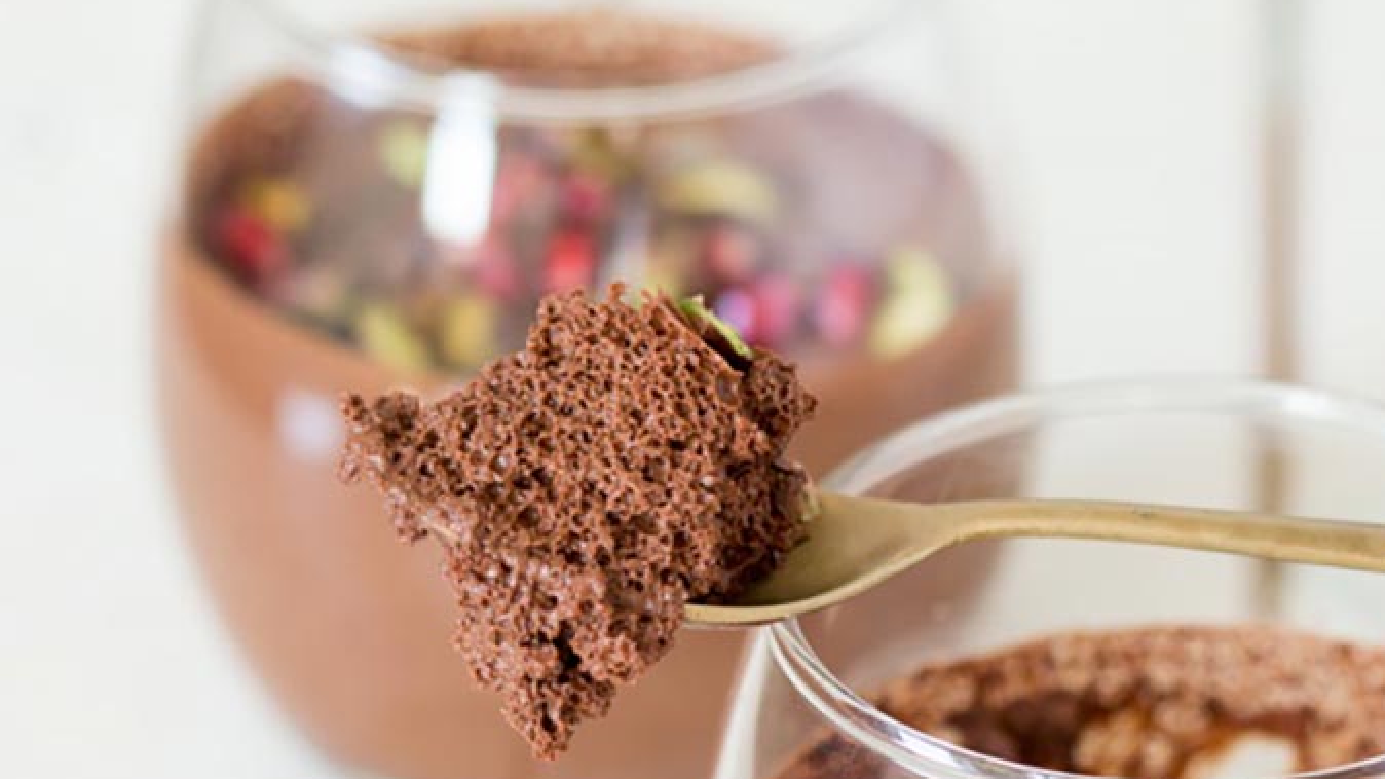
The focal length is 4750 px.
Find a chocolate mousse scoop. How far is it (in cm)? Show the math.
Location: (592, 494)
Endpoints: (457, 621), (765, 350)
Size in pixels = sqrt((765 - 457)**2 + (621 - 350)**2) = 410 px
Physical size ~ 3.2 cm
Depth = focal length * physical size / size in pixels = 4750 * 3.2 / 410 = 37.1 cm
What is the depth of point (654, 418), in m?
0.371
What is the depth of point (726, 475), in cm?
37.6
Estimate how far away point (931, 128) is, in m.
0.519
